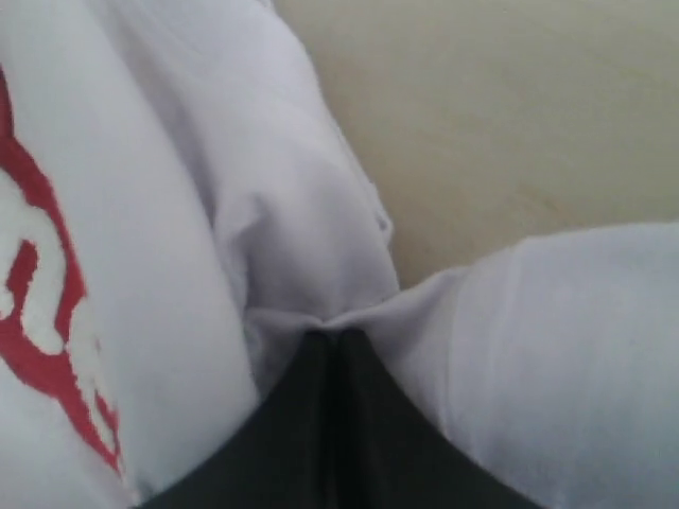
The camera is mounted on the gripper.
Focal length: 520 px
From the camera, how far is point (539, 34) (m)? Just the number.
0.114

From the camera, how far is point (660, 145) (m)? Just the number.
0.109

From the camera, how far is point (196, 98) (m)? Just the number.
0.125

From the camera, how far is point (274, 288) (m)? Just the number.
0.119

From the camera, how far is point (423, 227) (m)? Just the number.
0.124

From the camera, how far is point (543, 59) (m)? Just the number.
0.114

